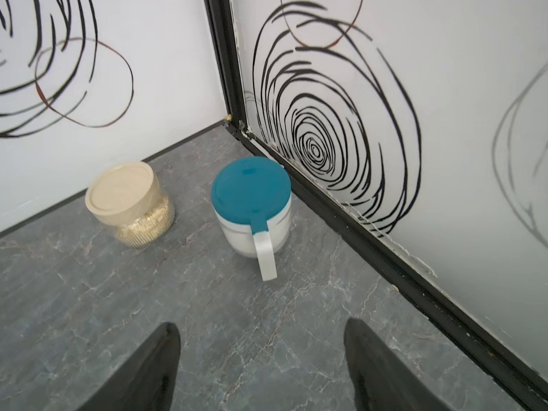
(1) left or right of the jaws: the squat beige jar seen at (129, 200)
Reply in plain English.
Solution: Relative to my fingers, the squat beige jar seen at (129, 200) is on my left.
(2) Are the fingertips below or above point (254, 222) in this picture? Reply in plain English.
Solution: The fingertips appear below point (254, 222) in the picture.
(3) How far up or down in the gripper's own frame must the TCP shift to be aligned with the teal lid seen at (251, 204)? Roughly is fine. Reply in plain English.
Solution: In the gripper frame, the vertical correction needed to align with the teal lid seen at (251, 204) is 1 inch down.
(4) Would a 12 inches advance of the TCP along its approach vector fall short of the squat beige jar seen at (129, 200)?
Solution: no
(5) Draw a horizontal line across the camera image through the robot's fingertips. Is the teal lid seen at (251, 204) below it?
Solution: No.
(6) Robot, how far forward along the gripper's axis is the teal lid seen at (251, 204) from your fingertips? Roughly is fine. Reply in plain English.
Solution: The teal lid seen at (251, 204) lies ahead of the gripper tips, along the gripper axis, by 6 inches.
